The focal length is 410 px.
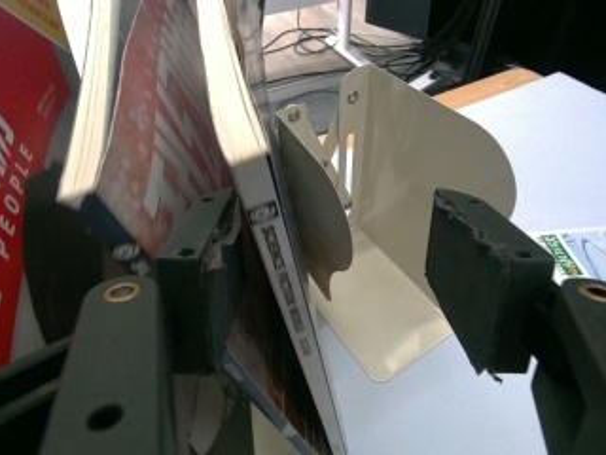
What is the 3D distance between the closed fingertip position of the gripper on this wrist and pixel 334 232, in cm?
14.7

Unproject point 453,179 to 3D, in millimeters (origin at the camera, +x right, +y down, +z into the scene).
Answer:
(98, -31, 264)

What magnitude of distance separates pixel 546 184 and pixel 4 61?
0.477m

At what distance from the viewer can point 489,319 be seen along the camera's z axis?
0.258 feet

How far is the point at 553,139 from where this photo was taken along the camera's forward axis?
1.636 ft

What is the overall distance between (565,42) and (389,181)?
148.3 cm

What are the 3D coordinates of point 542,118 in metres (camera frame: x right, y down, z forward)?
(0.315, -0.143, 0.531)

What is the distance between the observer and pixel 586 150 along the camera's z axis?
1.578 feet

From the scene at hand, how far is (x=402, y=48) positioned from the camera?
6.961ft

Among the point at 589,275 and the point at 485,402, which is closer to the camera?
the point at 485,402

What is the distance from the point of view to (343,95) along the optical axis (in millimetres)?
294

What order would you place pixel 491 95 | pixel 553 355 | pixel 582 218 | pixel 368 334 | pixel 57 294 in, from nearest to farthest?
pixel 553 355, pixel 57 294, pixel 368 334, pixel 582 218, pixel 491 95

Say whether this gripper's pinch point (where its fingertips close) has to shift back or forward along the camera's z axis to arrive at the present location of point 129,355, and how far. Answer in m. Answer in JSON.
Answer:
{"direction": "back", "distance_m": 0.054}

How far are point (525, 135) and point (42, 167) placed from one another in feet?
1.726

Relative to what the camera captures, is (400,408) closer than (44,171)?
No

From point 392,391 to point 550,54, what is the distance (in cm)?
160.9

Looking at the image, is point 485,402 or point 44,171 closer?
point 44,171

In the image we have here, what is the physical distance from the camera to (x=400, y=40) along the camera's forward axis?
2.178 meters

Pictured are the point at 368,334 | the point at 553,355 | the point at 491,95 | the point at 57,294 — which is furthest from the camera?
the point at 491,95

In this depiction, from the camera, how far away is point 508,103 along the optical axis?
1.830 feet

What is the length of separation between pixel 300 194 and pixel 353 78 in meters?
0.090

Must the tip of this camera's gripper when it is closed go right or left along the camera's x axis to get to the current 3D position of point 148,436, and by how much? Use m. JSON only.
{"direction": "left", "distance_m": 0.029}

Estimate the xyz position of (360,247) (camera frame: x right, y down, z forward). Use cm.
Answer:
(5.5, 1.9, 39.2)

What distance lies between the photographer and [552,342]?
2.74 inches

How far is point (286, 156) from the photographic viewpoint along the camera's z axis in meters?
0.280

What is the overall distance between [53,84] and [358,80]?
0.193 meters

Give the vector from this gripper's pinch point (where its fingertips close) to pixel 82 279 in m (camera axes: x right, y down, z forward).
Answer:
(-0.093, 0.017, 0.040)
